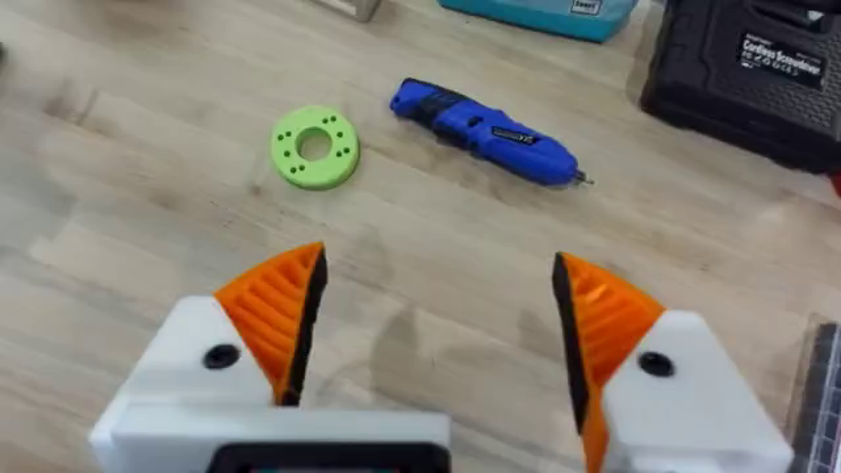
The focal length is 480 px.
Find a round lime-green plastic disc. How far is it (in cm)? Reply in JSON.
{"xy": [313, 175], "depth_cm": 48.9}
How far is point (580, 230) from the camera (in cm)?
51.3
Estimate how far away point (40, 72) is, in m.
0.517
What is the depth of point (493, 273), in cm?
49.7
